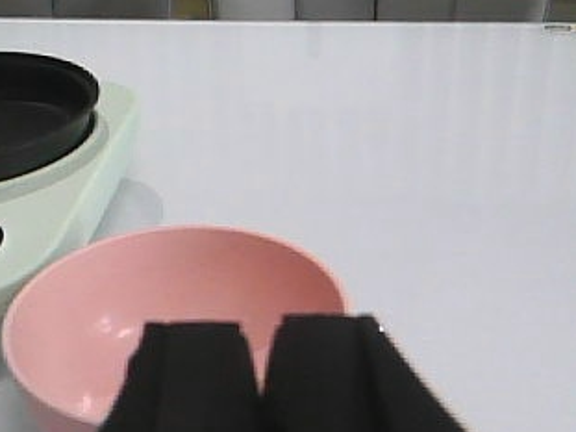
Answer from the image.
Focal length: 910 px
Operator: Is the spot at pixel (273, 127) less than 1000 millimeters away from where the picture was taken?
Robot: yep
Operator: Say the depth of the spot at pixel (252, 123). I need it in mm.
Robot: Maybe 670 millimeters.
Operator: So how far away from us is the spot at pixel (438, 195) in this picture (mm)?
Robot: It's roughly 566 millimeters from the lens.
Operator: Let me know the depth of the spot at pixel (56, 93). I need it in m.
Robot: I'd estimate 0.551 meters.
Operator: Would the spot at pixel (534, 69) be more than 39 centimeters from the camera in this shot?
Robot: yep
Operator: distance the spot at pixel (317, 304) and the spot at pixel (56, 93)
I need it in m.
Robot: My estimate is 0.257 meters.
